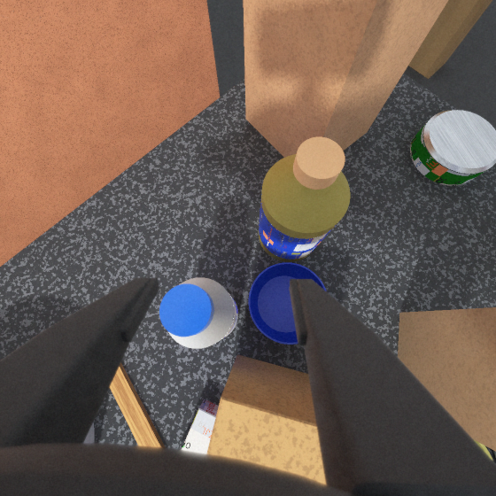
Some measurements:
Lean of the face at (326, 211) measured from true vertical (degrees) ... 37
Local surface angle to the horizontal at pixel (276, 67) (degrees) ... 90
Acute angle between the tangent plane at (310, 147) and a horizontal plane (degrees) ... 0
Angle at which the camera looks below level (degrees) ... 74
